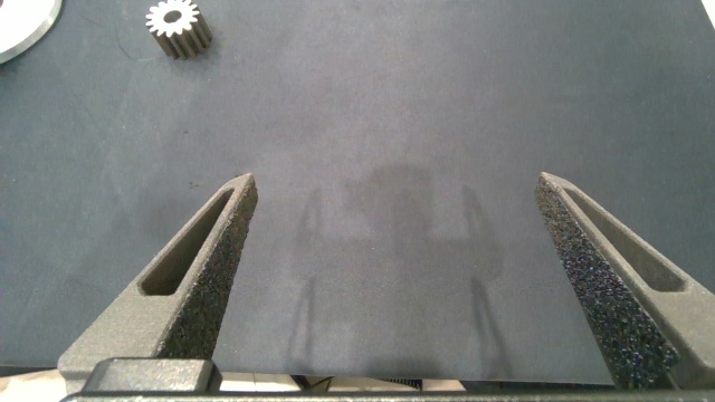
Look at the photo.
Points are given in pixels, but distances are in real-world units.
dist the spot at pixel (9, 125) to the spot at pixel (69, 185): 83 mm
distance camera to the spot at pixel (9, 125): 282 mm
the spot at pixel (69, 185) distance to camera: 260 mm
the spot at pixel (88, 88) camera distance: 293 mm
the spot at pixel (440, 285) distance to camera: 223 mm
